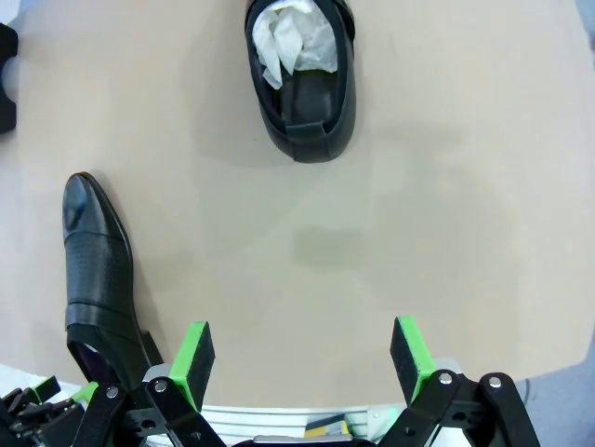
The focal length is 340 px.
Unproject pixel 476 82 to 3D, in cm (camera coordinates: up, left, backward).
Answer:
(14.3, -17.3, -27.3)

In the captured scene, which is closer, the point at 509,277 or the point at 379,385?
the point at 509,277

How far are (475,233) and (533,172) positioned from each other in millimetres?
91

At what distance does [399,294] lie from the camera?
1.052 ft

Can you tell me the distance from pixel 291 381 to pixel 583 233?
37.4cm

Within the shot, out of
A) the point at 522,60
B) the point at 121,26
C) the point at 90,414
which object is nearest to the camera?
the point at 90,414

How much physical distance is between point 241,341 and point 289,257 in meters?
0.111

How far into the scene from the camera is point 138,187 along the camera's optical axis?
33.5 centimetres

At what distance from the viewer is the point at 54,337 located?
1.305 ft

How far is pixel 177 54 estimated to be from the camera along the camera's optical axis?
0.303 metres

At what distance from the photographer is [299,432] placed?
51.8 centimetres

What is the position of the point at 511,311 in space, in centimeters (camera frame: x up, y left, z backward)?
(-8.8, -23.2, -30.8)

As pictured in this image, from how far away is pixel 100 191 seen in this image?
12.53 inches

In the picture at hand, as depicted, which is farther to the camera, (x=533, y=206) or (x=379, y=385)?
(x=379, y=385)

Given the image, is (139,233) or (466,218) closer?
(466,218)

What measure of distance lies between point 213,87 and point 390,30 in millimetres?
181

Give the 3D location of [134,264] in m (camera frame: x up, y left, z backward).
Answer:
(-0.039, 0.185, -0.353)

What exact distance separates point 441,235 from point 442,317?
3.41 inches

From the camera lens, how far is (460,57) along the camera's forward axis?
10.65 inches

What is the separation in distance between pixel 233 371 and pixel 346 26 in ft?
1.186

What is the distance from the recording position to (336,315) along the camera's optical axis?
1.091 feet

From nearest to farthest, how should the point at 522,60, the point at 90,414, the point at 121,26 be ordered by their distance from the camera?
1. the point at 90,414
2. the point at 522,60
3. the point at 121,26

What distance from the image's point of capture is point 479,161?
28.7 centimetres
